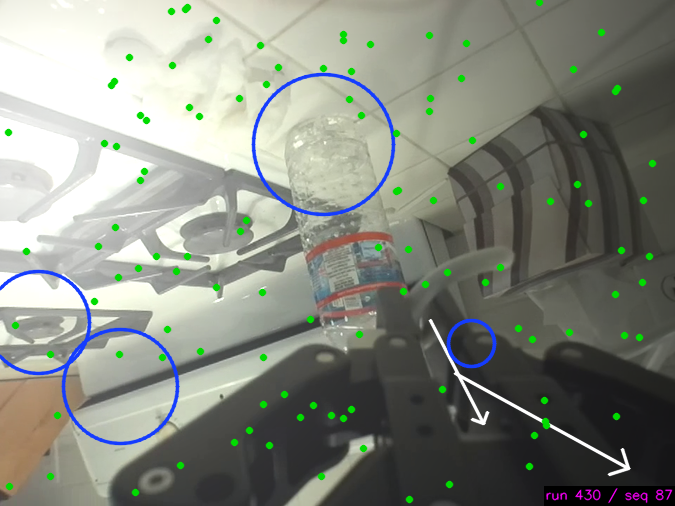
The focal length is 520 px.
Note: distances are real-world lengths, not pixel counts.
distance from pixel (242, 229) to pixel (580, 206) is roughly 32.9 cm
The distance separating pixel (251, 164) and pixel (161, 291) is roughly 27.7 cm.
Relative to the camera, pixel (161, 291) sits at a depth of 63.1 cm.
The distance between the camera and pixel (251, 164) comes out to 42.9 cm.
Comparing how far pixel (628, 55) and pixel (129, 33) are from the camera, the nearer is pixel (129, 33).
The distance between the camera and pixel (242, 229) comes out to 55.7 cm.
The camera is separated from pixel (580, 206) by 40.3 cm.
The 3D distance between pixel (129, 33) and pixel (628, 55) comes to 34.6 cm.
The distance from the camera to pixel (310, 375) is 11.1 cm.
